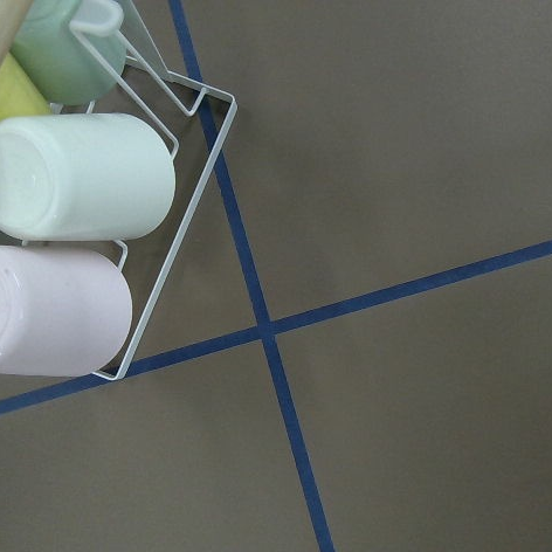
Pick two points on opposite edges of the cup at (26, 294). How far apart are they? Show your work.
Actual size ≈ 6.1 cm
Edges: (24, 373), (28, 248)
Size in the image = √((28 - 24)² + (373 - 248)²) = 125 px
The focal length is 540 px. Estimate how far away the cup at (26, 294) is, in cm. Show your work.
Distance = focal length × actual size / size in the image = 540 × 6.1 / 125 = 26.4 cm
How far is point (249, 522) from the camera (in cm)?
38.5
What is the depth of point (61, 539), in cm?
38.9
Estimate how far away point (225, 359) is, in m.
0.399
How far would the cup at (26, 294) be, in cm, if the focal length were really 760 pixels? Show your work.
Distance = focal length × actual size / size in the image = 760 × 6.1 / 125 = 37.1 cm
